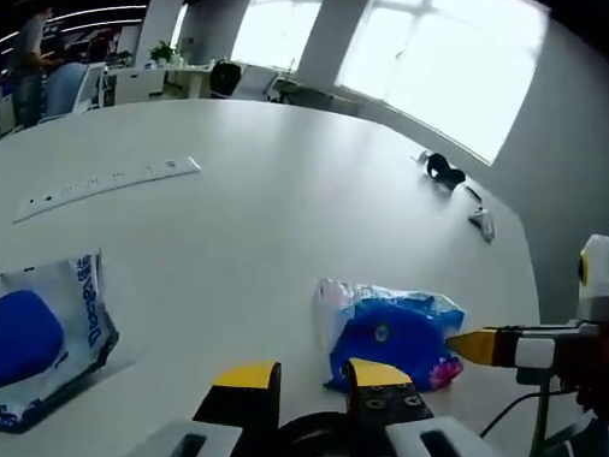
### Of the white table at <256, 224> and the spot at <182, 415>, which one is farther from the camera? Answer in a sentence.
Out of the spot at <182, 415> and the white table at <256, 224>, the one further from the camera is the white table at <256, 224>.

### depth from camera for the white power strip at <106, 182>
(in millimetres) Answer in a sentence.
The distance between the lens and the white power strip at <106, 182> is 267 millimetres.

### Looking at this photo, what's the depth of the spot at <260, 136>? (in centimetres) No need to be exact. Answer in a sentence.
In this image, the depth of the spot at <260, 136> is roughly 55 centimetres.

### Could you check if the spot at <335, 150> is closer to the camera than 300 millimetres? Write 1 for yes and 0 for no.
0

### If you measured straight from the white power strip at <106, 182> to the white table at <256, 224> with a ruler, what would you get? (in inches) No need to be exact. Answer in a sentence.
The estimated distance from the white table at <256, 224> to the white power strip at <106, 182> is 9 inches.

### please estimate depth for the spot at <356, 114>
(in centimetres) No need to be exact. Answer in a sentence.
The spot at <356, 114> lies at roughly 233 centimetres from the camera.

